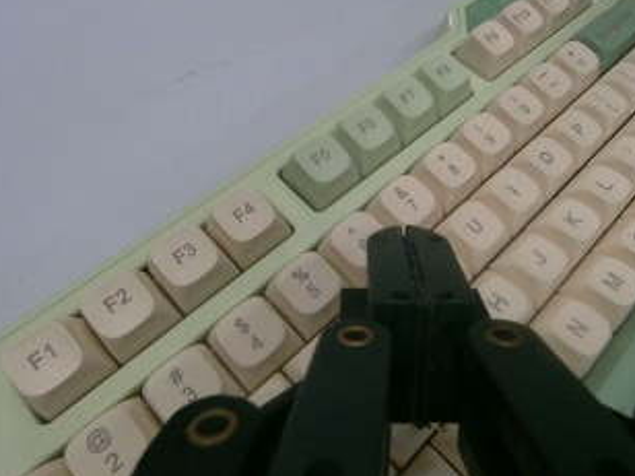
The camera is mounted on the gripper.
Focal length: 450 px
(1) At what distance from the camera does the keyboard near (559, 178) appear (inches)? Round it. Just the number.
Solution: 5
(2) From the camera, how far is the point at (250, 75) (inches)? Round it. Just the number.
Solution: 8
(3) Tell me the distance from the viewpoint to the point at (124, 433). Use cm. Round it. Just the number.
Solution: 10
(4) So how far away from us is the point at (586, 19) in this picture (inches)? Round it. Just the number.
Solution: 7
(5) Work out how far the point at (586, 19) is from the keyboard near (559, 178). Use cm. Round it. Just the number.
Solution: 9
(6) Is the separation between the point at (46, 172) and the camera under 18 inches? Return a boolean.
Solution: true
